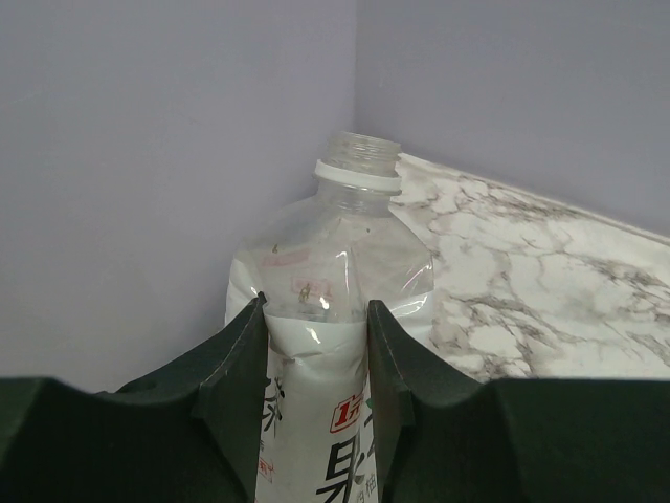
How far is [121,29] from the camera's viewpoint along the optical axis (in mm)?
259

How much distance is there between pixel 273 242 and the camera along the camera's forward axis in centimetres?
14.2

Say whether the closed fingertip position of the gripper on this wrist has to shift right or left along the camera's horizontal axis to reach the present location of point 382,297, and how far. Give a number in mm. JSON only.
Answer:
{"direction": "right", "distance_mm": 22}

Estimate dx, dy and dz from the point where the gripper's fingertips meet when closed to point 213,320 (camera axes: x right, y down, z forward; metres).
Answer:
(-0.144, 0.057, 0.344)

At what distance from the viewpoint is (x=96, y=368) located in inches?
13.90

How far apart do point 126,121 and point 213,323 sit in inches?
10.74

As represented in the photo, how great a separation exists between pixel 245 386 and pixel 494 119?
0.570 meters

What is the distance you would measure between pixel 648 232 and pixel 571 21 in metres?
0.312

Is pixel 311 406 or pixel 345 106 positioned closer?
pixel 311 406

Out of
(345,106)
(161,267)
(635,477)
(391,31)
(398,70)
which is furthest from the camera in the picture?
(345,106)

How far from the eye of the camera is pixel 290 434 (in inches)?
5.31

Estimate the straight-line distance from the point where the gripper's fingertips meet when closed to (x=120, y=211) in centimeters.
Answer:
23.5

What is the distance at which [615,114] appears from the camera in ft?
1.603

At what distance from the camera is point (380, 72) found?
59.6cm

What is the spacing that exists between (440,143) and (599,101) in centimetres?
21.6

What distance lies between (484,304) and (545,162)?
23.6 cm

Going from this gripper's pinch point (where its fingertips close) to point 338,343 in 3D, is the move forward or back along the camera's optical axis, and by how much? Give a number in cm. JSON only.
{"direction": "back", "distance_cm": 2.5}

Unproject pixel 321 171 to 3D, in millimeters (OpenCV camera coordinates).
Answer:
(-6, -29, 138)

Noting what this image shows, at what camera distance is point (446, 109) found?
0.591 m

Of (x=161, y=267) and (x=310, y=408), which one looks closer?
(x=310, y=408)

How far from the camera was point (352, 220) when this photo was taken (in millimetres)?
140

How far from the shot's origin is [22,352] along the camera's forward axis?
0.927 ft

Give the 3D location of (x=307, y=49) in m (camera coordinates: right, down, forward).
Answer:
(-0.036, -0.236, 0.465)

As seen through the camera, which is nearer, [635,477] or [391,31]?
[635,477]

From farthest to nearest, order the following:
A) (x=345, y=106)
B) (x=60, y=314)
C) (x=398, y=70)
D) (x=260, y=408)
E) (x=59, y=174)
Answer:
(x=345, y=106) → (x=398, y=70) → (x=60, y=314) → (x=59, y=174) → (x=260, y=408)

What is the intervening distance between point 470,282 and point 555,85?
262mm

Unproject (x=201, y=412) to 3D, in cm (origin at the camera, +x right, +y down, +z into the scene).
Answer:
(-2.3, 2.6, 6.9)
